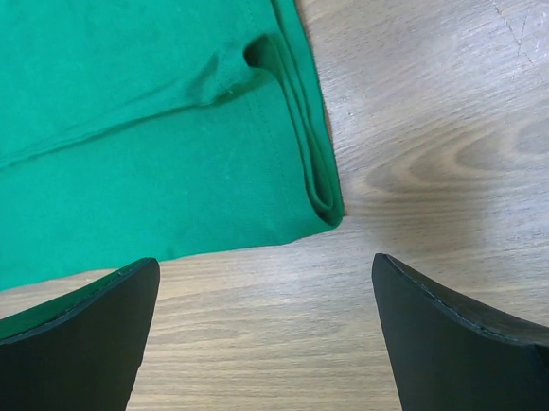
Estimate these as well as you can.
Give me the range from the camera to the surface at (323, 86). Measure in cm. 18.7 cm
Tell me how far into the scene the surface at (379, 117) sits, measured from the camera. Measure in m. 0.179 m
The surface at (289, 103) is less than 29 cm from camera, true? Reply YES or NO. YES
